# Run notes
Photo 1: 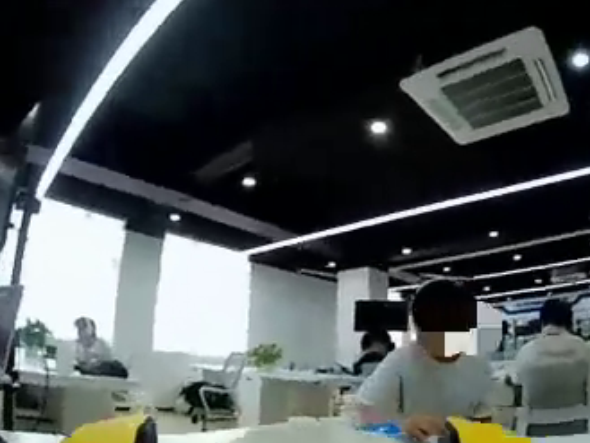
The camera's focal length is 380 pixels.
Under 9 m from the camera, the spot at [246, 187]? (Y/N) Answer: Y.
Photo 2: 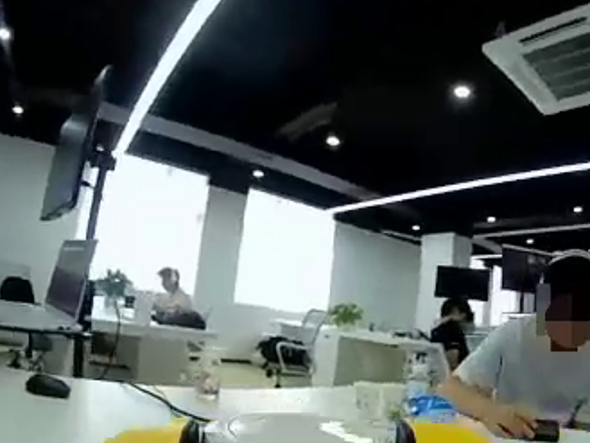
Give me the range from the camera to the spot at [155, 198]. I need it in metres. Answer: 4.56 m.
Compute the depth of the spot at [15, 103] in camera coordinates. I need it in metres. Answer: 3.38 m.
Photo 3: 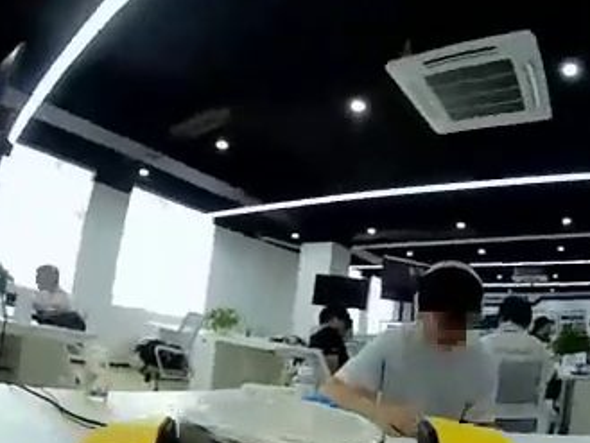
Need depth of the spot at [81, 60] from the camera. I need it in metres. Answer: 2.73 m.
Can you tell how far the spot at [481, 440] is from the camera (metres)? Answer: 0.08 m.
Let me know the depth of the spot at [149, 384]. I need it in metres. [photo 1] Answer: 4.13 m.
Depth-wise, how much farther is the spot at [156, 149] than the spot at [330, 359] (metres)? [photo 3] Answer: 2.02 m.
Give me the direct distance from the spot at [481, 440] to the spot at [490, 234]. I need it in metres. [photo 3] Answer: 5.58 m.
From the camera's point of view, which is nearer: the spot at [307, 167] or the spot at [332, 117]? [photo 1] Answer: The spot at [332, 117].
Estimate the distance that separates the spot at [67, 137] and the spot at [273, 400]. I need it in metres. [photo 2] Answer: 1.00 m.
